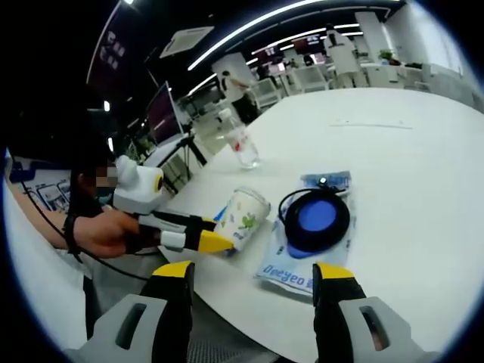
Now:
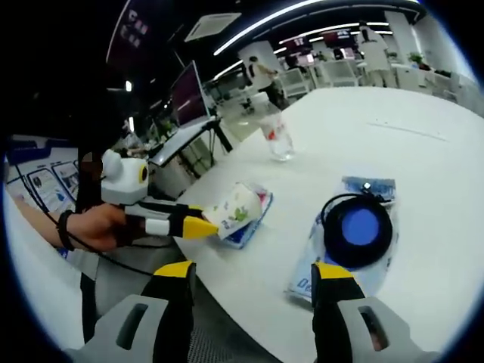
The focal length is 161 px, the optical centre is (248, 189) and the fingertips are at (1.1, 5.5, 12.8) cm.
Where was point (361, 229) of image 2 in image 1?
[318, 219]
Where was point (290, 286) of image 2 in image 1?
[257, 272]
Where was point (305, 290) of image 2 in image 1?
[270, 274]
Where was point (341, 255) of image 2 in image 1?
[302, 242]
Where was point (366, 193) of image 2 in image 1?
[322, 187]
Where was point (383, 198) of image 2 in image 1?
[338, 188]
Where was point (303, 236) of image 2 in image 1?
[268, 230]
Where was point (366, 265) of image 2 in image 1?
[326, 249]
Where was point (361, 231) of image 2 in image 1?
[319, 220]
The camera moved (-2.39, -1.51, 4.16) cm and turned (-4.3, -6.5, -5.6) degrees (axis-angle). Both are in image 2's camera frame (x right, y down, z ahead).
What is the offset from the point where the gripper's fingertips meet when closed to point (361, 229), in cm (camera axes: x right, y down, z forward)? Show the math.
Same point in image 1: (318, 219)
Lens distortion: too large to triangulate
Depth by eye ≈ 17.4 cm
Right of the camera ≈ 15.1 cm
Down from the camera ≈ 5.3 cm
Offset = (right, down, depth) - fingertips = (15.1, 5.3, 17.4) - (1.1, 5.5, 12.8) = (14.0, -0.2, 4.6) cm
Between the fingers? no
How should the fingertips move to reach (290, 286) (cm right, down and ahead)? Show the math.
Same point in image 1: (257, 272)
Lens distortion: too large to triangulate
Depth by eye ≈ 16.2 cm
Right of the camera ≈ 4.9 cm
Down from the camera ≈ 11.4 cm
Offset = (right, down, depth) - fingertips = (4.9, 11.4, 16.2) - (1.1, 5.5, 12.8) = (3.8, 5.9, 3.4) cm
Between the fingers? no
